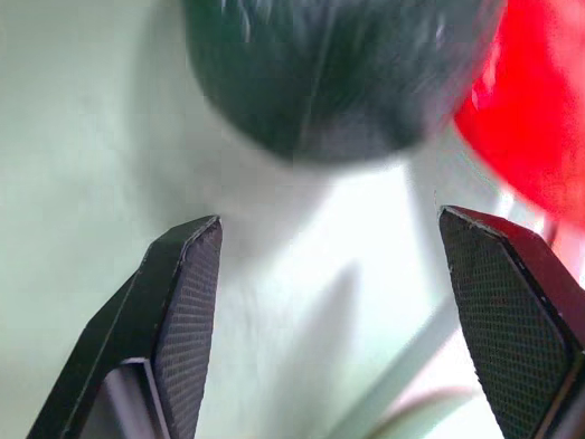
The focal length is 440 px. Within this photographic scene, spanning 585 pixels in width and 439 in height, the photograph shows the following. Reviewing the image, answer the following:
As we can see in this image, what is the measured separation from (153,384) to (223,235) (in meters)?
0.054

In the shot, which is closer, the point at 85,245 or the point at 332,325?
the point at 85,245

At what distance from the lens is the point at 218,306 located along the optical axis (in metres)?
0.115

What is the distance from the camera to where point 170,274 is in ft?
0.239

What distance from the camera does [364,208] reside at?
0.135 metres

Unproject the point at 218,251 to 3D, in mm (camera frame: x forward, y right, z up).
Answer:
(103, -17, -7)

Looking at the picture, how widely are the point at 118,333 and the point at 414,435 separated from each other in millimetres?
135

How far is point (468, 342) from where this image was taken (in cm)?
9.1

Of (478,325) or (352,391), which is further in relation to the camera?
(352,391)

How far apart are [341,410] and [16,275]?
0.342 ft

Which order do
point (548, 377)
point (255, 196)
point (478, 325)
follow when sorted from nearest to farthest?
point (548, 377) < point (478, 325) < point (255, 196)

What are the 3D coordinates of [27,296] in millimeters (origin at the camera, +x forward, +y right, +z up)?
(93, -56, -16)

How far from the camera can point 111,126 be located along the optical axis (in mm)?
96

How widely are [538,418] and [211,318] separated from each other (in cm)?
6.2

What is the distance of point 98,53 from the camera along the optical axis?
9.2cm

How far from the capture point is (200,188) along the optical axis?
10.7 cm

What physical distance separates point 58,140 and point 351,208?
8.0 cm

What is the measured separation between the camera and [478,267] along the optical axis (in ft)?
0.276

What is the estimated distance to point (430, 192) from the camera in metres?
0.147

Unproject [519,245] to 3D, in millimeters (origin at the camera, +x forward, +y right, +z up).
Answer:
(76, 39, -4)

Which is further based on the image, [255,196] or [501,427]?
[255,196]

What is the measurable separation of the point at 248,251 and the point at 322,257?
25 mm

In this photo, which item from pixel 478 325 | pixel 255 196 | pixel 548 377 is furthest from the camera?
pixel 255 196
